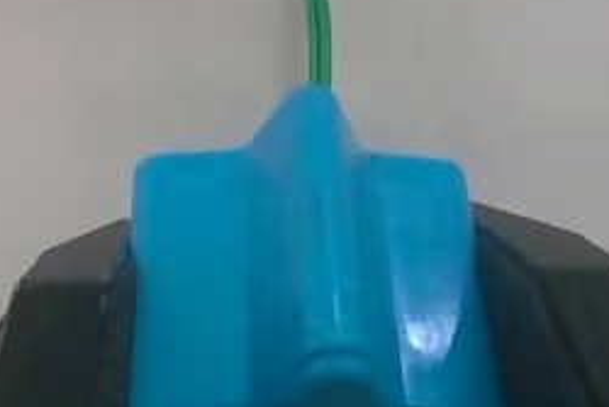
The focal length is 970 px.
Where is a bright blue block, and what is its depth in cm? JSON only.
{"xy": [308, 293], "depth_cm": 7.5}
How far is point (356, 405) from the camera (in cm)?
7.3
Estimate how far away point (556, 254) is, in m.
0.079
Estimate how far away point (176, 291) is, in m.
0.083
